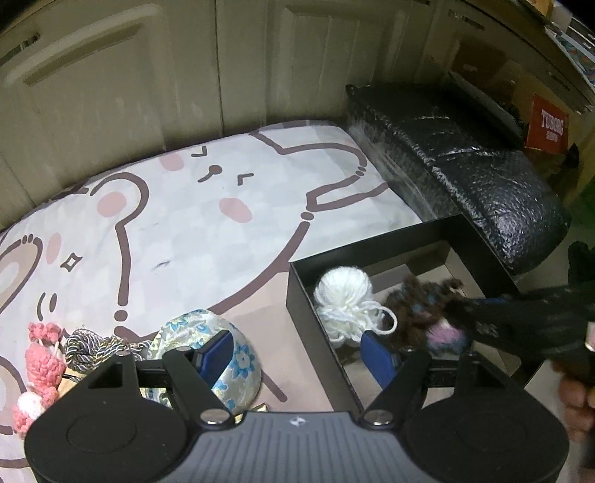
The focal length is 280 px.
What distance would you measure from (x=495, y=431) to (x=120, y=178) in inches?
17.25

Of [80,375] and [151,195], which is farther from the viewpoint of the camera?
[151,195]

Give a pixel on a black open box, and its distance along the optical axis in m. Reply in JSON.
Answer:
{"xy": [371, 245], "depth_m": 0.229}

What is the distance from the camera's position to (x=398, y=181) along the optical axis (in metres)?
0.339

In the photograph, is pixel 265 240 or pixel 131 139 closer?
pixel 265 240

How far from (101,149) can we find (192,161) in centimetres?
14.9

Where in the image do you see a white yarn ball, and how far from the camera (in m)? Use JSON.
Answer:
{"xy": [341, 294], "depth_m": 0.205}

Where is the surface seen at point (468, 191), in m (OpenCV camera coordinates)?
(0.192, -0.090, 0.260)

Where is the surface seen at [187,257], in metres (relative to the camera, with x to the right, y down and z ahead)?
(-0.114, -0.015, 0.273)

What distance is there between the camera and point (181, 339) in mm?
189

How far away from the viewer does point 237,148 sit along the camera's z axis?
14.23 inches

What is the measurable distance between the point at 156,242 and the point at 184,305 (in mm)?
87

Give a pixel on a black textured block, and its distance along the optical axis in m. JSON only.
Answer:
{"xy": [464, 167], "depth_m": 0.276}

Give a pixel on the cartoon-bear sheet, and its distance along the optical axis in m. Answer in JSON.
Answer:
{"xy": [186, 223], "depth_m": 0.294}

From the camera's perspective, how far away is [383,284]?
0.903ft

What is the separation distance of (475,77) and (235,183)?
1.836 feet

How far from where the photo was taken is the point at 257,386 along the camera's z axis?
0.690 ft

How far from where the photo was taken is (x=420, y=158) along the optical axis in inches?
11.41

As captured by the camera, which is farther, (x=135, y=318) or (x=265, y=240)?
(x=265, y=240)

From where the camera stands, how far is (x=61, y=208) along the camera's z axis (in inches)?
11.46

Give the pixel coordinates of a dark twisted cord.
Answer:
[85,346]

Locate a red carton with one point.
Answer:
(546, 125)

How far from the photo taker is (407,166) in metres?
0.312
